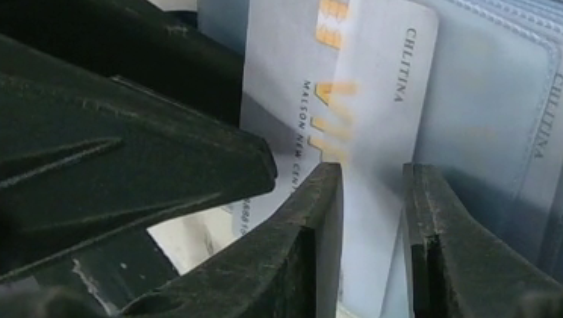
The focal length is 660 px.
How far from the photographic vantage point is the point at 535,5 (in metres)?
0.12

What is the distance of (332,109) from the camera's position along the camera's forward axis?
164 mm

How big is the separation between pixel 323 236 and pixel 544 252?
4.9 centimetres

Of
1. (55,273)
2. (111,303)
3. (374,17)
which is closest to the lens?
(374,17)

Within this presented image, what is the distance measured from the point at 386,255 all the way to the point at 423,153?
0.03 meters

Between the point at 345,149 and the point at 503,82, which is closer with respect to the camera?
the point at 503,82

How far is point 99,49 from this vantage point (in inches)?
7.28

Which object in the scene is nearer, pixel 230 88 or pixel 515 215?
pixel 515 215

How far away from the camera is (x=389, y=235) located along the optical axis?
0.16 metres

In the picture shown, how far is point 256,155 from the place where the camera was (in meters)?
0.16

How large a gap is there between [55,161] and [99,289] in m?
0.21

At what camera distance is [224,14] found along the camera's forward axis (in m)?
0.19

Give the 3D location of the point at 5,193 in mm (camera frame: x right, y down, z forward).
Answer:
(-64, 7, 171)

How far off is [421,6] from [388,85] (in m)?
0.02

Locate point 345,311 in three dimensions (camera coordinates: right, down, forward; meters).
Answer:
(0.019, 0.042, 0.188)

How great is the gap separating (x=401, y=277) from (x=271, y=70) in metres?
0.06

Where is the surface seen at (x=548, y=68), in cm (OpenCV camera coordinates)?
(5.1, -1.7, 11.8)

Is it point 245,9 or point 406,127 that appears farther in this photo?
point 245,9

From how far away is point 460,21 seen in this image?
5.22 inches

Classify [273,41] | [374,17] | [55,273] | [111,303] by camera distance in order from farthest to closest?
[55,273], [111,303], [273,41], [374,17]

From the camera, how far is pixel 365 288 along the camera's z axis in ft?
0.58

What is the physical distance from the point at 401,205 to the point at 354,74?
0.109 ft

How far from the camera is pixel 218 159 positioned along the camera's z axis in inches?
6.30
